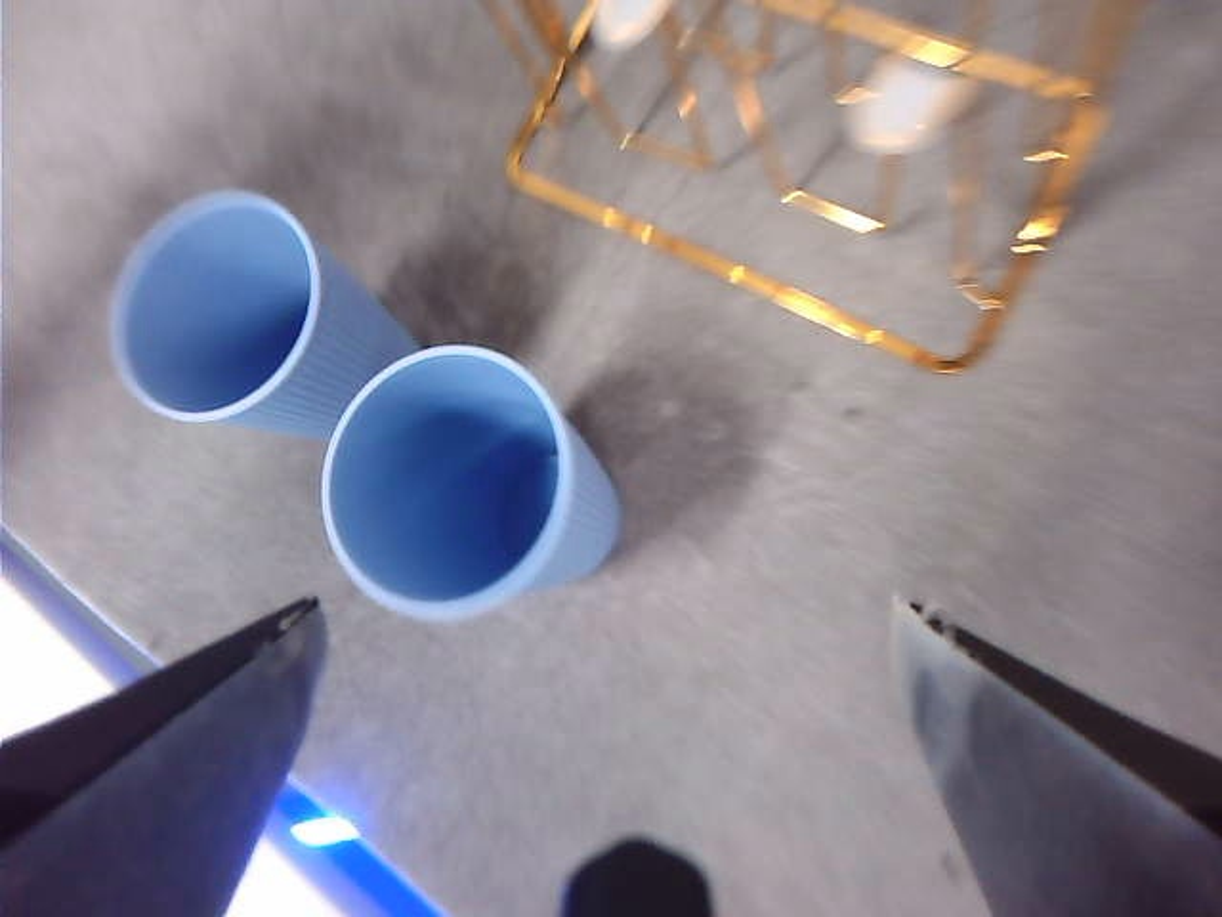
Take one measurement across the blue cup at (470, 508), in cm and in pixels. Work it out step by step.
Physical size ≈ 8.4 cm
Edges: (415, 355), (503, 600)
Apparent size = √((503 − 415)² + (600 − 355)²) = 260 px
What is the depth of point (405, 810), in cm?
35.3
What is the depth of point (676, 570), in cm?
34.6
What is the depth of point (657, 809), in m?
0.329
